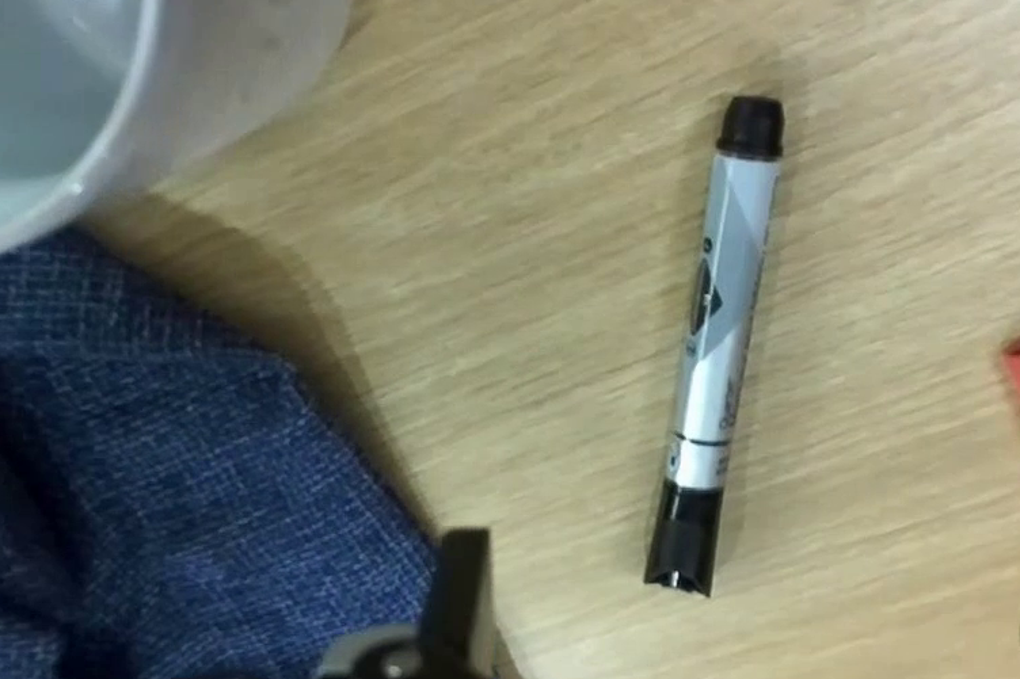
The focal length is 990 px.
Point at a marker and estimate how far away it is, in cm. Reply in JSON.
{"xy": [752, 140], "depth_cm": 22.8}
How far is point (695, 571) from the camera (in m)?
0.270
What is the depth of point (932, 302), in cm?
25.7
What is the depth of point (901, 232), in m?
0.250
